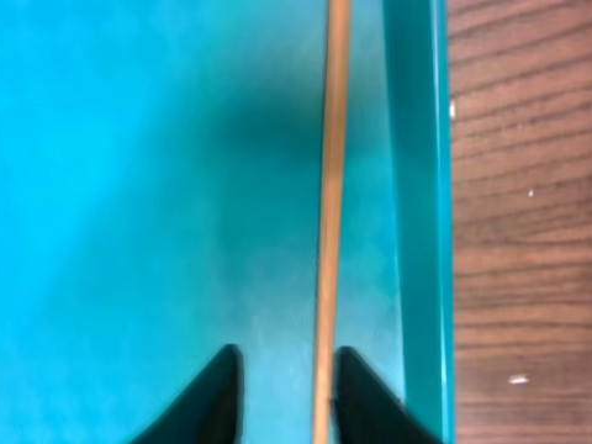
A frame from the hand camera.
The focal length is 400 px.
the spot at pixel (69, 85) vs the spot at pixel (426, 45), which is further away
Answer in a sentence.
Of the spot at pixel (69, 85) and the spot at pixel (426, 45), the one farther from the camera is the spot at pixel (69, 85).
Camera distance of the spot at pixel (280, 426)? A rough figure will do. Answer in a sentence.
The estimated depth of the spot at pixel (280, 426) from the camera is 178 mm.
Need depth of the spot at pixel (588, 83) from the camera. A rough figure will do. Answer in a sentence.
In camera coordinates, the spot at pixel (588, 83) has a depth of 140 mm.
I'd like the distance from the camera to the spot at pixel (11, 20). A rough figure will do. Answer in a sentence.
Judging by eye, the spot at pixel (11, 20) is 142 mm from the camera.
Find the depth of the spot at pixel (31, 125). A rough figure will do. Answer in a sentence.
The camera's distance to the spot at pixel (31, 125) comes out to 151 mm.
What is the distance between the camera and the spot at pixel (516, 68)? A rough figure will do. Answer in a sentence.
The scene depth at the spot at pixel (516, 68) is 140 mm.
